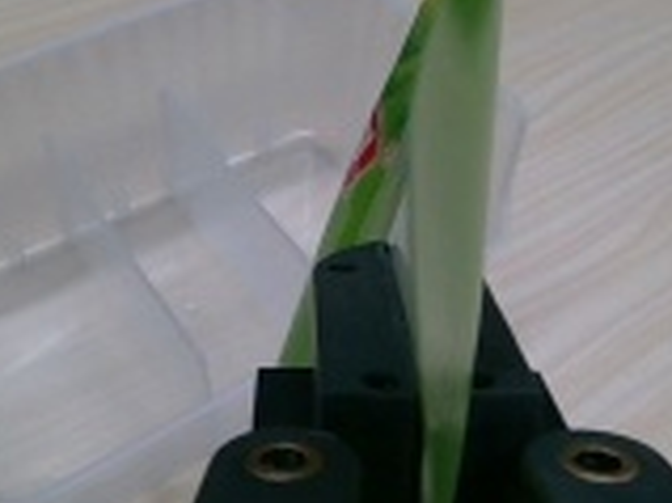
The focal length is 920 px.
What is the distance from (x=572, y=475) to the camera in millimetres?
74

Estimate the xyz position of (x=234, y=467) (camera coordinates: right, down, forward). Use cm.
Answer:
(-0.8, 1.8, 7.4)

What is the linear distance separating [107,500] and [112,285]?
0.331ft

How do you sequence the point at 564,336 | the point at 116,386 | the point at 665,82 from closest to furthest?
the point at 116,386 < the point at 564,336 < the point at 665,82

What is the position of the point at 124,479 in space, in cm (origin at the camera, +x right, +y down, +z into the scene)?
(-7.1, 7.7, 30.3)

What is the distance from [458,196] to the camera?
3.31 inches

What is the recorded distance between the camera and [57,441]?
342 mm

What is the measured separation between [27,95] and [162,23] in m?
0.060

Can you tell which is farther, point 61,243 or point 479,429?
point 61,243

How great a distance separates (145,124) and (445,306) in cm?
32.5

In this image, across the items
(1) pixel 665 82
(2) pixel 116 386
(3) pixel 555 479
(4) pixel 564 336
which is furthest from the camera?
(1) pixel 665 82

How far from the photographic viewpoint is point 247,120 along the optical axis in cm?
42.4

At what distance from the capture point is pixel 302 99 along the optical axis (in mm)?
433

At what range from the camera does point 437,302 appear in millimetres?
86

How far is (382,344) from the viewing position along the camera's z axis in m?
0.094

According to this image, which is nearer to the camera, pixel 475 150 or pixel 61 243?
pixel 475 150

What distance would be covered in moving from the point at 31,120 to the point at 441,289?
11.99 inches

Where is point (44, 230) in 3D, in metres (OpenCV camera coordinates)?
(-0.124, -0.009, 0.392)

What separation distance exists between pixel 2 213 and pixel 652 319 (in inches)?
10.87

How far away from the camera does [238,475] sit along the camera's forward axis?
73 mm

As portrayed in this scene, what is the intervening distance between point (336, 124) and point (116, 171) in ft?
0.350

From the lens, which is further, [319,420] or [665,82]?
[665,82]

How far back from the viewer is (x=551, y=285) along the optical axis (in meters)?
0.403
